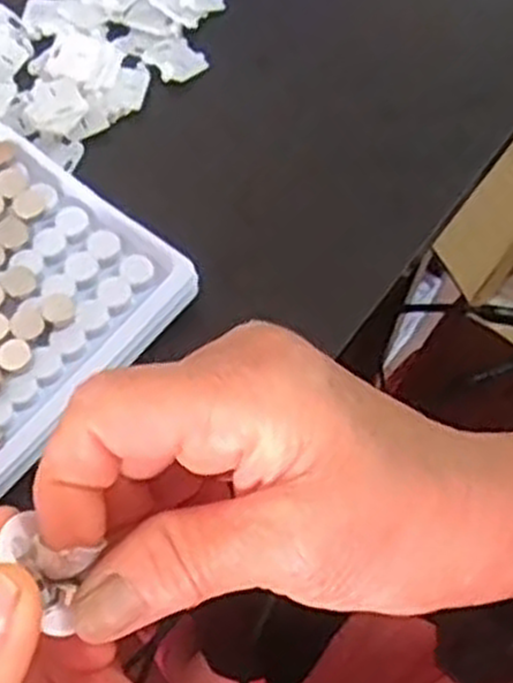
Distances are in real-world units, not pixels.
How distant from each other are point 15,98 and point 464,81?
0.177 m

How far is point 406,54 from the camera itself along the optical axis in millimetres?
371

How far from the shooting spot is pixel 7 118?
348mm

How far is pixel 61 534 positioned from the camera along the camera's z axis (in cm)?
21.5

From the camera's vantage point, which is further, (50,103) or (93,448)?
(50,103)

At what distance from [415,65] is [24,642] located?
274 millimetres

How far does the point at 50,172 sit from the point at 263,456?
16.6 cm

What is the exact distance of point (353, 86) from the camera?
1.196 ft

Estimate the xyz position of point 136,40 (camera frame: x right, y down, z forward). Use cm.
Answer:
(-4.9, -12.1, 37.2)

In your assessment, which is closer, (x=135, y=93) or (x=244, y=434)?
(x=244, y=434)

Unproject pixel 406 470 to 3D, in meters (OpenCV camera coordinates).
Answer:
(0.035, 0.031, 0.211)

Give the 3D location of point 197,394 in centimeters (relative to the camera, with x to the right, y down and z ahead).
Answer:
(-1.4, 1.3, 20.6)

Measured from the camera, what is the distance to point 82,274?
307mm

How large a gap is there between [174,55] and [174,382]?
0.200 m

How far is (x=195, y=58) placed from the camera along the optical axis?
0.367 metres

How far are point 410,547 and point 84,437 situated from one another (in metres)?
0.083

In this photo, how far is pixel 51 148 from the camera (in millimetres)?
347

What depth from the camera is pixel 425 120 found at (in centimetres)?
36.1

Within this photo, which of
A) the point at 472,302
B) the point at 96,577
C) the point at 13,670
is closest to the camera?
the point at 13,670

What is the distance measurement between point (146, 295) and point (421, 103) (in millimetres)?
139

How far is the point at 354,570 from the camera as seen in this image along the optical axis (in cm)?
20.8

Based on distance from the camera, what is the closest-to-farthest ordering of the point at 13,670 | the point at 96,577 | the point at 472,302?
the point at 13,670 → the point at 96,577 → the point at 472,302

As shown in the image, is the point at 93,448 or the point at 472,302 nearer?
the point at 93,448
